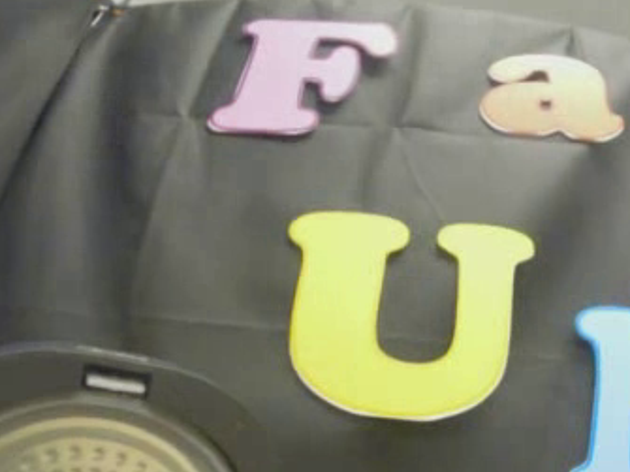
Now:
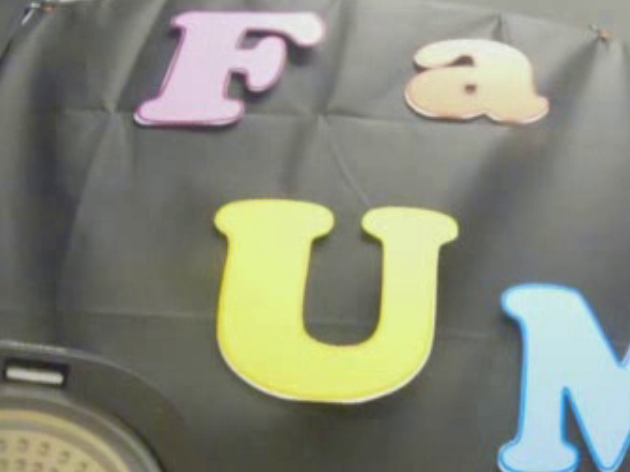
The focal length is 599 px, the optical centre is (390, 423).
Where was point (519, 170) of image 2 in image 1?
[595, 188]
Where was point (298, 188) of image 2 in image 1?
[373, 202]
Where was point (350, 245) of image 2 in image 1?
[425, 260]
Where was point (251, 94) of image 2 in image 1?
[325, 105]
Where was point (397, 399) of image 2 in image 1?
[469, 418]
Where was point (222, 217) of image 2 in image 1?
[297, 228]
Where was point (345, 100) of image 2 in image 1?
[420, 113]
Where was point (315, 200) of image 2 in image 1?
[390, 214]
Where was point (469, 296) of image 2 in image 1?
[544, 316]
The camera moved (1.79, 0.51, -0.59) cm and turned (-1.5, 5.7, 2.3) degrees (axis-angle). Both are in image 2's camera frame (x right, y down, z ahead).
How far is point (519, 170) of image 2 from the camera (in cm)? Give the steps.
In image 1: (595, 188)
Lens distortion: too large to triangulate
Depth by eye ≈ 89.6 cm
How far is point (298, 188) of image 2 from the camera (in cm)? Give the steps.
In image 1: (373, 202)
Lens distortion: too large to triangulate
Depth by eye ≈ 87.9 cm
